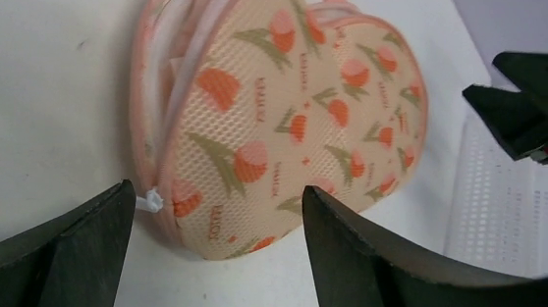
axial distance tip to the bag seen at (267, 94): 2.7 inches.
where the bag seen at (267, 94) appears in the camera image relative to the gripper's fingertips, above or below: Above.
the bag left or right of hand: Right.
